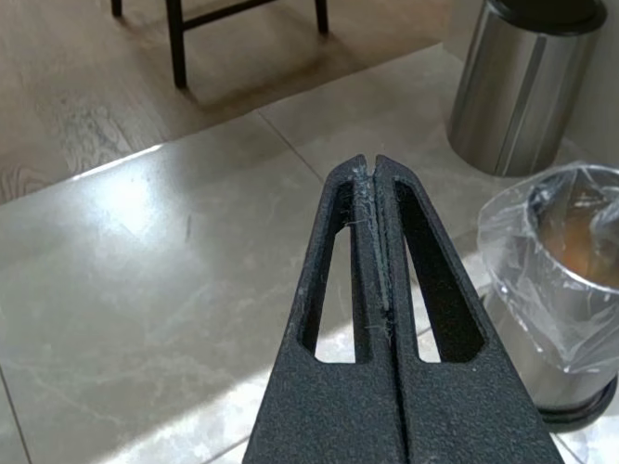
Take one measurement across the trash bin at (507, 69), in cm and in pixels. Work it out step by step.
Actual span ~ 19.9 cm
Opposite edges: (467, 54), (574, 94)
Apparent span = sqrt((574 - 467)**2 + (94 - 54)**2) = 114 px
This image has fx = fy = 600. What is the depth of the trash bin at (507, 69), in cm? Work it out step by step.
Depth = focal length * actual span / apparent span = 600 * 19.9 / 114 = 104.7 cm
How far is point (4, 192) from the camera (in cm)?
111.7
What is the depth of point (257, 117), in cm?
129.5
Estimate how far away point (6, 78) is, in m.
1.377
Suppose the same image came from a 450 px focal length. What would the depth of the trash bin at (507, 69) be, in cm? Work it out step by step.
Depth = focal length * actual span / apparent span = 450 * 19.9 / 114 = 78.6 cm
